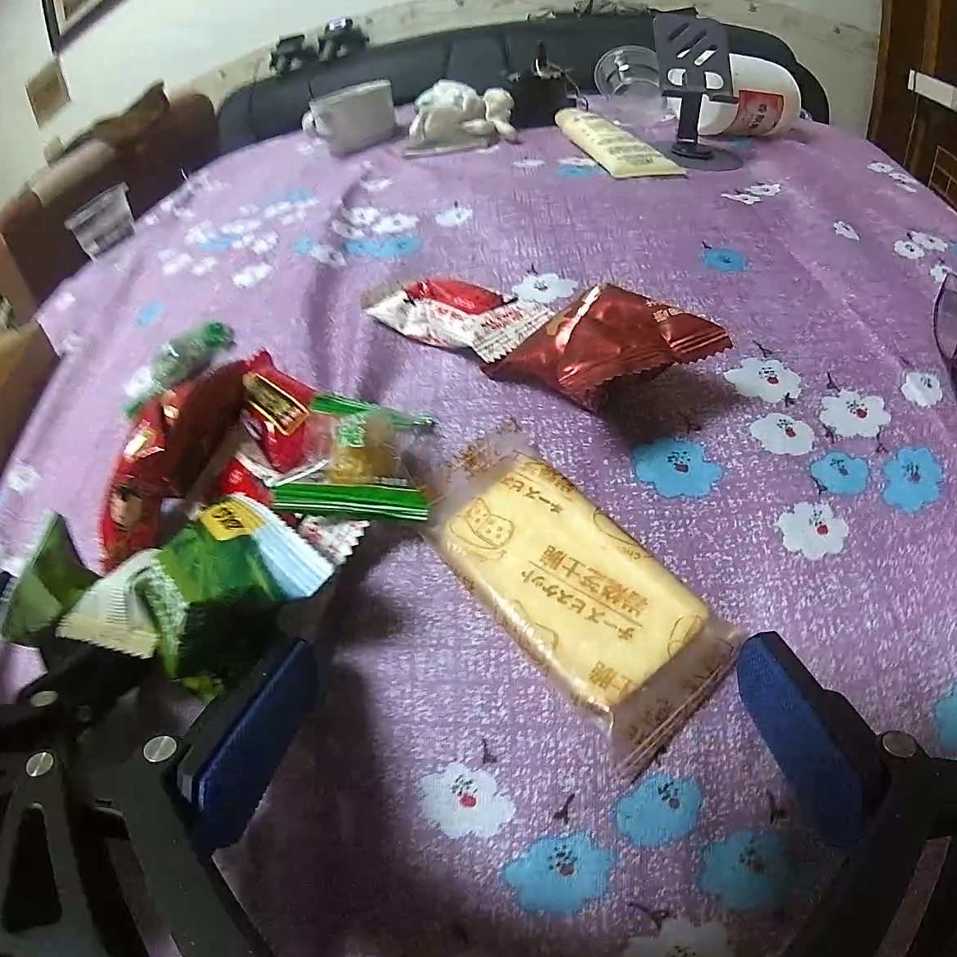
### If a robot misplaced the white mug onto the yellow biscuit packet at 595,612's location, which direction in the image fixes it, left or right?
left

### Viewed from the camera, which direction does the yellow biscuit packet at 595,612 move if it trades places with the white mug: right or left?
left

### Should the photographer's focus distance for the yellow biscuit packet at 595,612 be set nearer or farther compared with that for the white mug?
nearer

